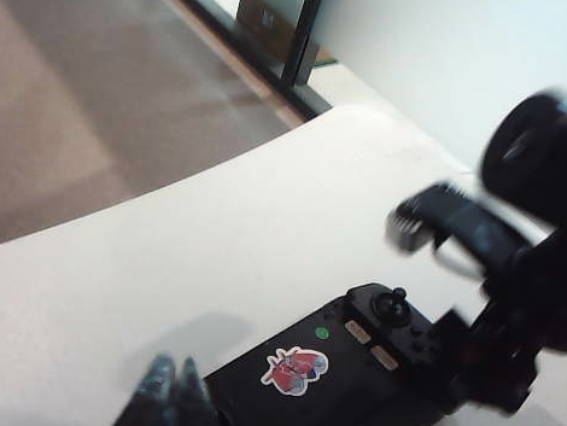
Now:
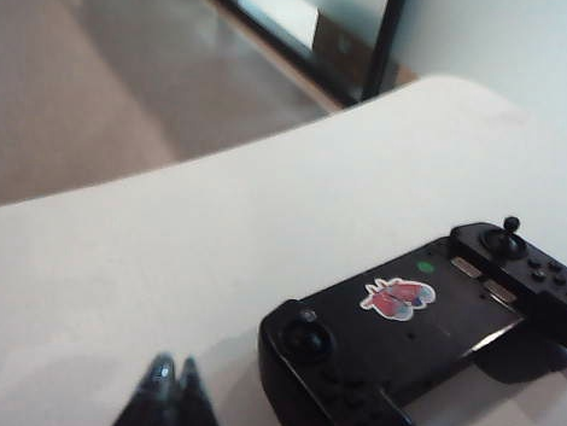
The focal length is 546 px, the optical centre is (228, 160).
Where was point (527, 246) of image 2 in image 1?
[412, 312]
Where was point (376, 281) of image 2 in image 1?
[277, 352]
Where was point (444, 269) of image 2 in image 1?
[338, 335]
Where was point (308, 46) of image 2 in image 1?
[232, 16]
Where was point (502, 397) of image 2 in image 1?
out of view
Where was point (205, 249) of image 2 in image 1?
[117, 314]
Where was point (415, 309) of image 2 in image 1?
[309, 382]
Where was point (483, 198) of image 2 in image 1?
[378, 244]
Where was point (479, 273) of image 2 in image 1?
[368, 338]
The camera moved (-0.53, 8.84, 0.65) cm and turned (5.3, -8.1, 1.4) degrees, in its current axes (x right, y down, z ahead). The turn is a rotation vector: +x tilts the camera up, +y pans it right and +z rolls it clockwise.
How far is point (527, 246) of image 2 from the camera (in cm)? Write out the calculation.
In image 1: (412, 312)
Lens distortion: small
Corrected for the turn = (412, 312) rotated by (-5.3, 8.1, -1.4) degrees = (515, 374)
Disparity in y = 374 - 246 = 128 px
Pixels from centre = 374 - 160 = 214 px
Depth = (focal length * move down - pixels from centre * move ahead) / disparity = (546 * 8.84 - 214 * 0.65) / 128 = (4826.64 - 139.1) / 128 = 4687.54 / 128 = 36.6 cm
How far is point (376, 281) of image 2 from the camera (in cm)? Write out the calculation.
In image 1: (277, 352)
Lens distortion: small
Corrected for the turn = (277, 352) rotated by (-5.3, 8.1, -1.4) degrees = (366, 414)
Disparity in y = 414 - 281 = 133 px
Pixels from centre = 414 - 160 = 254 px
Depth = (focal length * move down - pixels from centre * move ahead) / disparity = (546 * 8.84 - 254 * 0.65) / 133 = (4826.64 - 165.1) / 133 = 4661.54 / 133 = 35.0 cm
